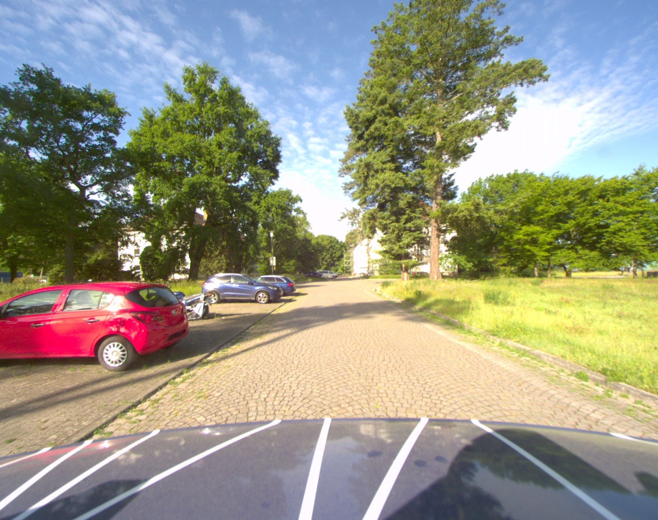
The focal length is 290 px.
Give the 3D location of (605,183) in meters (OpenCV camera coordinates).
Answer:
(24.63, -6.74, 26.04)

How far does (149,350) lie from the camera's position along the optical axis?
477cm

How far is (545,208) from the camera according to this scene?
30263 millimetres

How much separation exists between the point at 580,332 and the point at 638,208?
90.0 ft

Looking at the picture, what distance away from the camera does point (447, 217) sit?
2356cm

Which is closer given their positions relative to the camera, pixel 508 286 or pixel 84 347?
pixel 84 347

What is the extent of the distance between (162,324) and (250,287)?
975 centimetres

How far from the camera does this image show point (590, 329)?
7.08 m

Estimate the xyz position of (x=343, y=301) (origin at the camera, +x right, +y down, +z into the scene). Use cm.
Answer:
(78, 234, 1606)

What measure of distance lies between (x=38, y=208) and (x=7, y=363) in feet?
71.3

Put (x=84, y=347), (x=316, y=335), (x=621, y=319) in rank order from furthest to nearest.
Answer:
(x=621, y=319)
(x=316, y=335)
(x=84, y=347)

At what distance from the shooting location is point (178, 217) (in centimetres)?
3871

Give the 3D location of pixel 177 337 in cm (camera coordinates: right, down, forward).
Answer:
(-298, 153, 554)

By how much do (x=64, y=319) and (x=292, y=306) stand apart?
10667 mm

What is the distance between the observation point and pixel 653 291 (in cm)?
1519

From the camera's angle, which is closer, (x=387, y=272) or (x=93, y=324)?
(x=93, y=324)

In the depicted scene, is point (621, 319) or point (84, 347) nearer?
point (84, 347)

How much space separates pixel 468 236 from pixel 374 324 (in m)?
18.7

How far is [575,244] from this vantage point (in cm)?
2974

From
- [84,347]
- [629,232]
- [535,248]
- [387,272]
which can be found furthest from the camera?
[387,272]

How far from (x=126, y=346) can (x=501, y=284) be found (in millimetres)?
21068

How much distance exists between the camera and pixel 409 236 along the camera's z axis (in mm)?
25928

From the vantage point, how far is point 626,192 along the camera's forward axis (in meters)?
25.7
